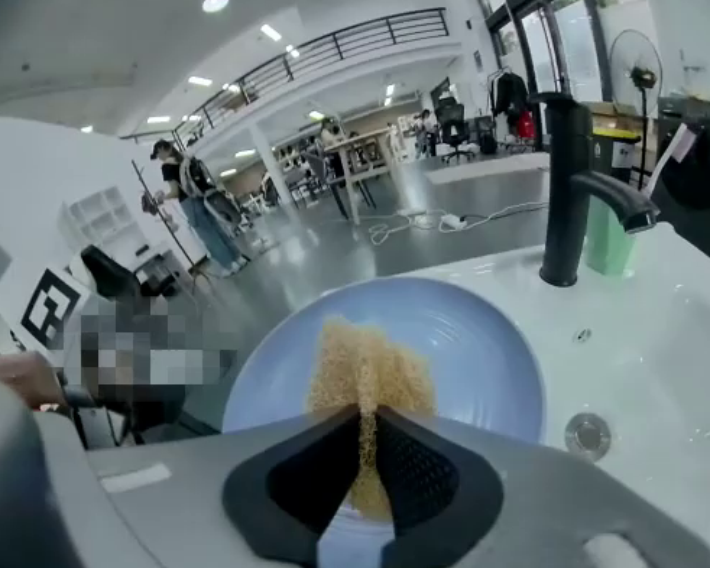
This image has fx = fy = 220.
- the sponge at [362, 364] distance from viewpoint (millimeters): 108
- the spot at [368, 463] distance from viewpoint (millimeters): 91
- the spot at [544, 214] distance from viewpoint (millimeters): 1178
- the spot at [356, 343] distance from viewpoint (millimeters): 115
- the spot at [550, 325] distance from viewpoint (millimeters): 160
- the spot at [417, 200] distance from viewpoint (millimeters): 2084
